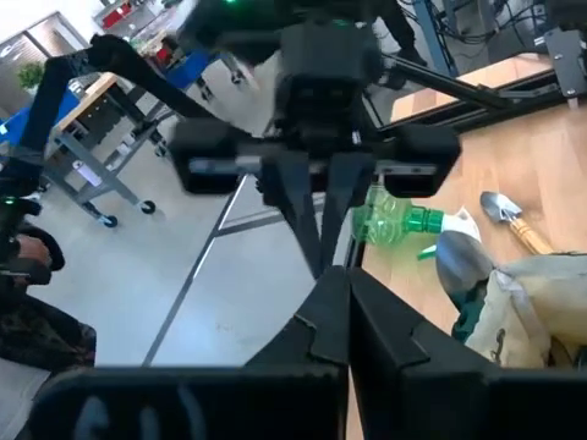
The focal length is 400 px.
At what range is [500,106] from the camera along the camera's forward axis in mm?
592

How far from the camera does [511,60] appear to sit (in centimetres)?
69.3

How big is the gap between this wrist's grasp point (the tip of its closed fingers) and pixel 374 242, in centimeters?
43.3

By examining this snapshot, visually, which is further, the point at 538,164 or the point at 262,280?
the point at 262,280

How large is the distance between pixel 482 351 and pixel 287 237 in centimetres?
195.3

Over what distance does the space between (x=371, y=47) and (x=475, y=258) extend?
16.0cm

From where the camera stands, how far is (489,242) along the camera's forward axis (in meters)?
0.467

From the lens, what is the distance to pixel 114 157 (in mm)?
3804

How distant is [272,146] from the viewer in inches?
10.17

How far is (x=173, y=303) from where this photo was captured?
240.4 cm

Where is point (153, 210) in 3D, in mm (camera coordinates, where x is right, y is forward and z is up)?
(-1240, 3590, 83)

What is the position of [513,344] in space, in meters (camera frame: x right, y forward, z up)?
(0.160, 0.281, -0.090)

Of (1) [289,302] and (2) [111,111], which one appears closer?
(1) [289,302]

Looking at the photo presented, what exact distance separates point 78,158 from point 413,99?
3.200 meters

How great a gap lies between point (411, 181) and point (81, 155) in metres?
3.526

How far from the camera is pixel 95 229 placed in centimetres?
403.4

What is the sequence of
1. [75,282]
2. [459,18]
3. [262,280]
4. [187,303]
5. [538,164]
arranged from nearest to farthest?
[538,164], [262,280], [187,303], [459,18], [75,282]

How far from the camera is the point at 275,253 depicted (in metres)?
2.173

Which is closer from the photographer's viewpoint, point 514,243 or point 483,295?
point 483,295

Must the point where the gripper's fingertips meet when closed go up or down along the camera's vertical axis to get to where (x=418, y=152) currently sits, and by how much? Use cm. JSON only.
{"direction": "up", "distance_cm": 6.2}

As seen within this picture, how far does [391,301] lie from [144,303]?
2.722 m

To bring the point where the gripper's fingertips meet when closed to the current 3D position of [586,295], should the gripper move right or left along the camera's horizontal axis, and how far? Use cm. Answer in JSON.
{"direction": "right", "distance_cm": 18.8}

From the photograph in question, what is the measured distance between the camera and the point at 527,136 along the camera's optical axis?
1.804ft

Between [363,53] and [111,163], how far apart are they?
3.897 meters

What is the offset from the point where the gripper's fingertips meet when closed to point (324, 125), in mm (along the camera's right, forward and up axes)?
(4, 140, 77)

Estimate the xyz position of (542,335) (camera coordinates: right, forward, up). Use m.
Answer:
(0.203, 0.313, -0.094)

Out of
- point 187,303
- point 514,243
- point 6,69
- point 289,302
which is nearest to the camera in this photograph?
point 514,243
